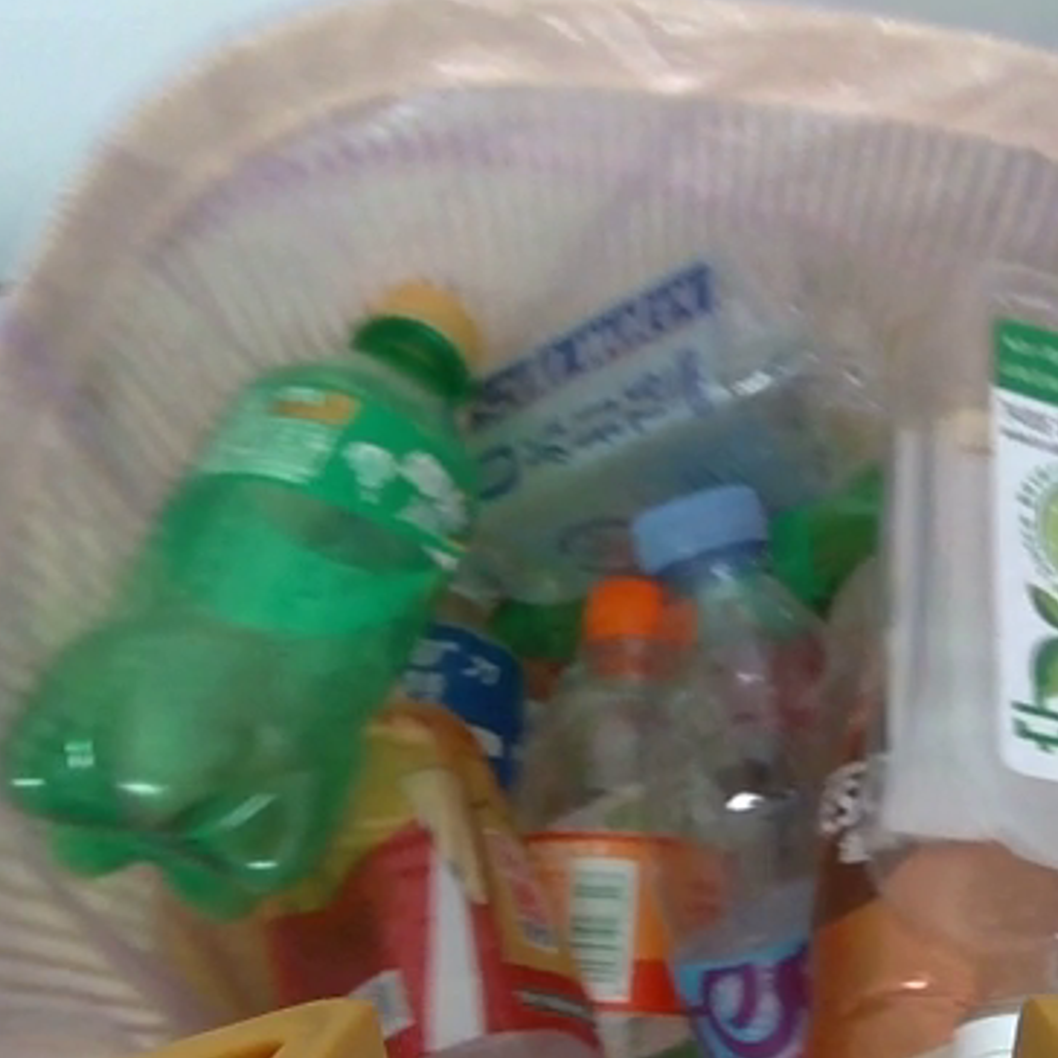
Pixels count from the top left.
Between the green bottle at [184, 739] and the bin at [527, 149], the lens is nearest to the green bottle.
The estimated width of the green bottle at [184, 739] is 5.6 cm.
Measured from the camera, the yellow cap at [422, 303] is 29.1 cm away.
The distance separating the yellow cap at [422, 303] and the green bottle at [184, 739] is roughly 14.2 cm.
